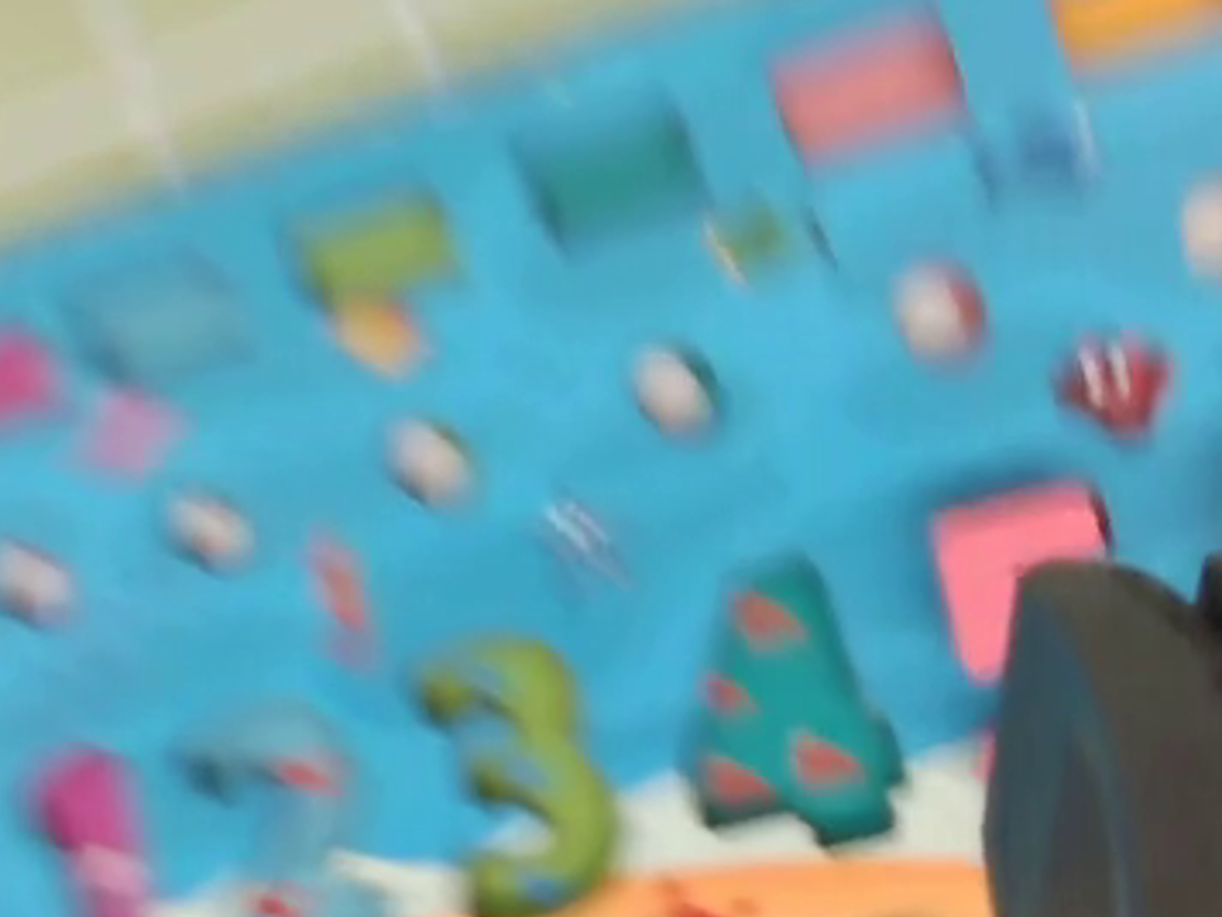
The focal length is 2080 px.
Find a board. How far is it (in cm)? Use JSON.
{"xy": [574, 455], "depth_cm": 32.0}
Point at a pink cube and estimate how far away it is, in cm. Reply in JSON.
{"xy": [993, 540], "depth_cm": 29.5}
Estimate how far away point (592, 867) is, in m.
0.310
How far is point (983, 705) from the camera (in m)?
0.296
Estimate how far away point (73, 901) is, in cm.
33.6
